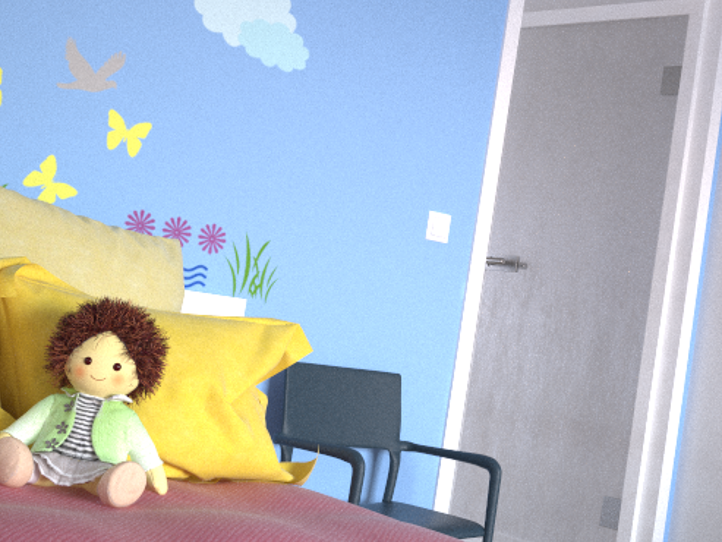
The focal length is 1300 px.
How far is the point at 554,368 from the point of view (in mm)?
4650

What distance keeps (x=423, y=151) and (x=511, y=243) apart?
1392mm

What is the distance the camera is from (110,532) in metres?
1.80

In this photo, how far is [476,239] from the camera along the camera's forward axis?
12.1ft

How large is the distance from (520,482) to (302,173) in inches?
72.6

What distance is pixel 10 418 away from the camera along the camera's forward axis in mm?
2229

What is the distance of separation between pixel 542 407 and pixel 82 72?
2.32m

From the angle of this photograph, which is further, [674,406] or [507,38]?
[674,406]

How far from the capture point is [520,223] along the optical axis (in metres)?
4.87

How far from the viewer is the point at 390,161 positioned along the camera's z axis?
3505 millimetres

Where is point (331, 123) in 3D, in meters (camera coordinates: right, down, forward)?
(-0.07, -0.38, 3.38)

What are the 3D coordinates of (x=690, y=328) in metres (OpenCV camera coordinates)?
(1.11, 0.20, 4.30)

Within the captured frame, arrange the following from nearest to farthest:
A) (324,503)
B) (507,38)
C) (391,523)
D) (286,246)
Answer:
1. (391,523)
2. (324,503)
3. (286,246)
4. (507,38)

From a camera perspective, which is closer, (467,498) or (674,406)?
(674,406)

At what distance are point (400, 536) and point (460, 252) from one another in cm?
167

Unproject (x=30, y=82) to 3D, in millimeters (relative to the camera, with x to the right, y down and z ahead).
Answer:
(-719, -412, 2896)

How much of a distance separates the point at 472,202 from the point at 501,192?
1.30 meters

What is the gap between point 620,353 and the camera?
14.6 feet

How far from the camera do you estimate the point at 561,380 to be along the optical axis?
4.62 meters

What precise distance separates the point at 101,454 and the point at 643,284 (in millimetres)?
2669

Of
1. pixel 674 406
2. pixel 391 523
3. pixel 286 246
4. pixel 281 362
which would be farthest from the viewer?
pixel 674 406

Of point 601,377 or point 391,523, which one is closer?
point 391,523

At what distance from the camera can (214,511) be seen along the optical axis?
6.72ft
